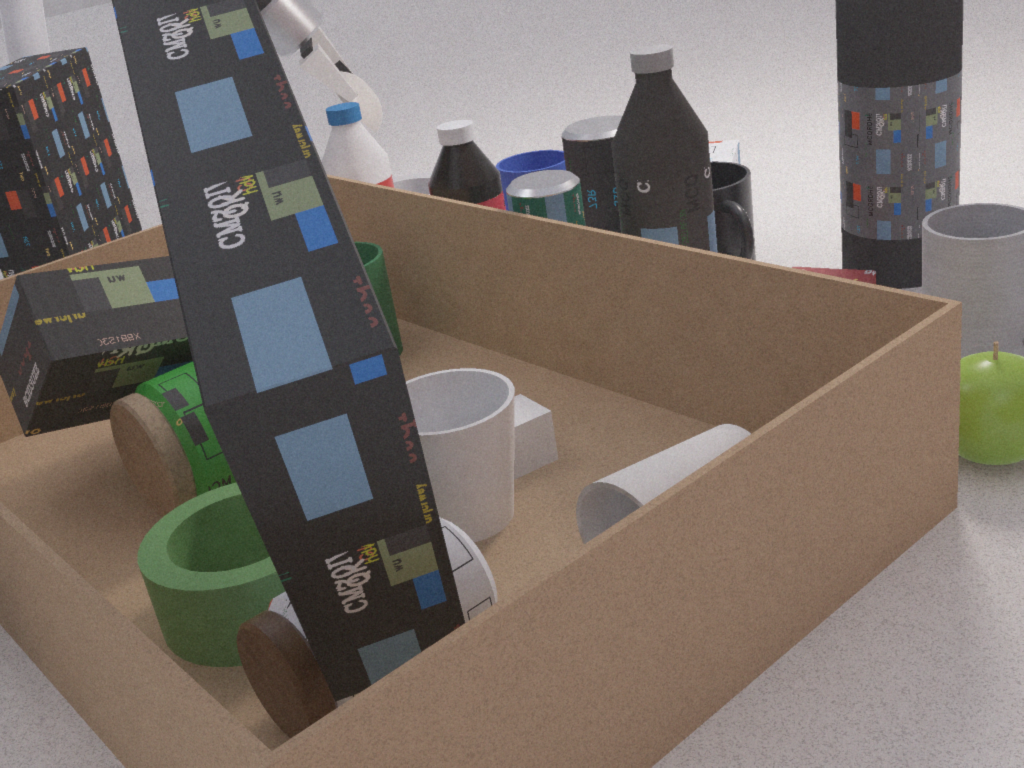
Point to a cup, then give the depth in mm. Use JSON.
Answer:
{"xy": [468, 451], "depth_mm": 619}

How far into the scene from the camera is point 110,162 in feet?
3.67

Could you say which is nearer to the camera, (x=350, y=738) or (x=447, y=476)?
(x=350, y=738)

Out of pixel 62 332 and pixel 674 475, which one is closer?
pixel 674 475

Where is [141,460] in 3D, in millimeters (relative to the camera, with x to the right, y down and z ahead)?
(-227, 47, 706)

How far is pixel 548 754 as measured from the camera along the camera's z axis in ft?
1.44

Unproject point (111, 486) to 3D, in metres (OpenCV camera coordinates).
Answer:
(-0.271, 0.069, 0.781)

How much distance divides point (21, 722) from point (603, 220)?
61.0cm

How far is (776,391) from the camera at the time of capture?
2.230ft

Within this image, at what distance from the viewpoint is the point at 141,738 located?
0.48 metres

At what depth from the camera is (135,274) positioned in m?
0.73

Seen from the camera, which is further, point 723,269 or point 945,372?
point 723,269

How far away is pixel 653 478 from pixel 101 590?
33.1 centimetres

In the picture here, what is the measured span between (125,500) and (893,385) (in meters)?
0.49

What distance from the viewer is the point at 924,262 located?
73.5 centimetres

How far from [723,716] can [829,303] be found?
0.777 feet

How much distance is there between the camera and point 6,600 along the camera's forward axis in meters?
0.60

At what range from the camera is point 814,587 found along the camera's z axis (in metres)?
0.54
